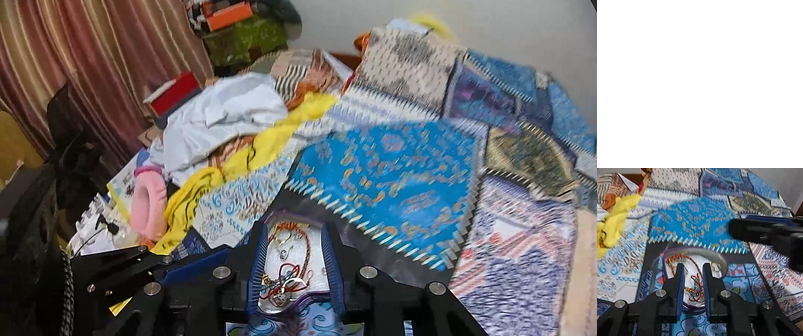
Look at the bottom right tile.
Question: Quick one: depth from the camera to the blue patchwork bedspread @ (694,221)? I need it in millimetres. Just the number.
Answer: 302

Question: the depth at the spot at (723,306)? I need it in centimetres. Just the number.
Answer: 7.5

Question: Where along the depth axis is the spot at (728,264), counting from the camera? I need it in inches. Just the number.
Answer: 10.2

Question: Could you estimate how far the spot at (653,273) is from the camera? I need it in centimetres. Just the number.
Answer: 20.4

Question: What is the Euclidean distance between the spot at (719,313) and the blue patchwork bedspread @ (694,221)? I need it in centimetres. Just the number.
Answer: 25.4

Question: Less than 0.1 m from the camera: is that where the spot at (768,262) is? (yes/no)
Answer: No

